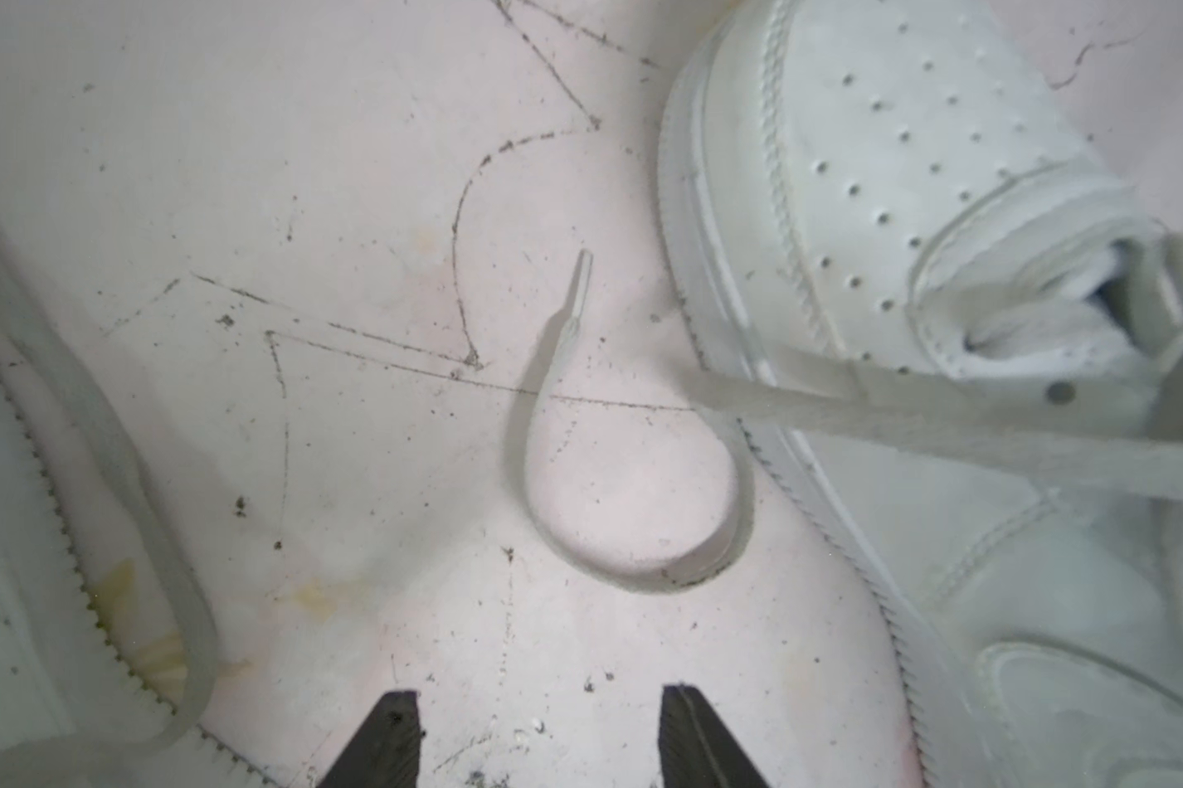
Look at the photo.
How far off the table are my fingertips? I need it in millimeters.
63

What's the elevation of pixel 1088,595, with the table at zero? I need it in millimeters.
74

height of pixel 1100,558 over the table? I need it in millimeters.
75

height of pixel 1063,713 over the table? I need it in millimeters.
67

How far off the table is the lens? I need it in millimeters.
157

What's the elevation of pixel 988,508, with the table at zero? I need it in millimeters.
64

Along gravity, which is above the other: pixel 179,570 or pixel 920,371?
pixel 920,371

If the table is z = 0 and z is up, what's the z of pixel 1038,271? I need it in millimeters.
71

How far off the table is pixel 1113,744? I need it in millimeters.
72

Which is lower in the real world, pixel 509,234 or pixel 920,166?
pixel 509,234

